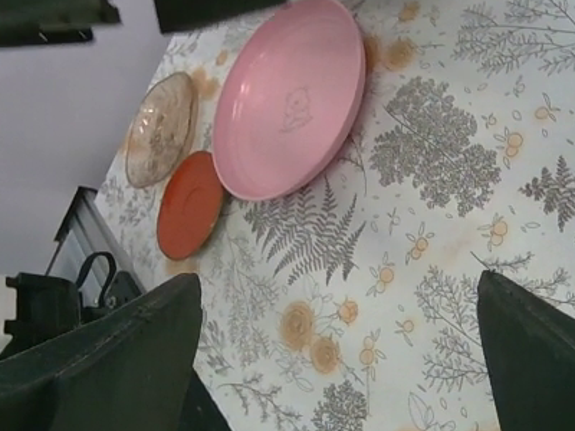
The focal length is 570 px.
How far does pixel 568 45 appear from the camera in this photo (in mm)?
347

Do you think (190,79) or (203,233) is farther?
(190,79)

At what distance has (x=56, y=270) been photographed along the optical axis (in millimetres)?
877

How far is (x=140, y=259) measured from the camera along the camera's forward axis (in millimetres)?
695

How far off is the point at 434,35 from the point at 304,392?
300mm

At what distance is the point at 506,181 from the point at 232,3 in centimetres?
21.3

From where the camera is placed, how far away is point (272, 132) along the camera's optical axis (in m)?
0.55

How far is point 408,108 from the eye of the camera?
0.44 metres

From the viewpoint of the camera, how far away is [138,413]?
0.353 ft

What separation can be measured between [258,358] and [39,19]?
14.82 inches

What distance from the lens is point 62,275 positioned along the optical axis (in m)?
0.86

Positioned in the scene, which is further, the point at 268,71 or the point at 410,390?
the point at 268,71

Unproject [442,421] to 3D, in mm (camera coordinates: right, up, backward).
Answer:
(98, -131, -351)

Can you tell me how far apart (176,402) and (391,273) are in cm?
29.7

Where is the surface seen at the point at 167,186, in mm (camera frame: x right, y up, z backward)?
(-133, 33, -653)

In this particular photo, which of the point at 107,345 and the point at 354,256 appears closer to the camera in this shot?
the point at 107,345

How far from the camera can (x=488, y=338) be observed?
5.36 inches

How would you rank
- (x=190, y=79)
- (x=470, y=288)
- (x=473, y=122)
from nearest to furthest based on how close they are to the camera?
1. (x=470, y=288)
2. (x=473, y=122)
3. (x=190, y=79)

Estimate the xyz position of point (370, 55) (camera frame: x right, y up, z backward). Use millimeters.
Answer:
(72, 139, -485)

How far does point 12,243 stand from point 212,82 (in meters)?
0.41

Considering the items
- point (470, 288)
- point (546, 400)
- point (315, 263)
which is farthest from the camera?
point (315, 263)

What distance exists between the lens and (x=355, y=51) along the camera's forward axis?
0.48 metres

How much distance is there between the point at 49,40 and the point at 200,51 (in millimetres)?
493
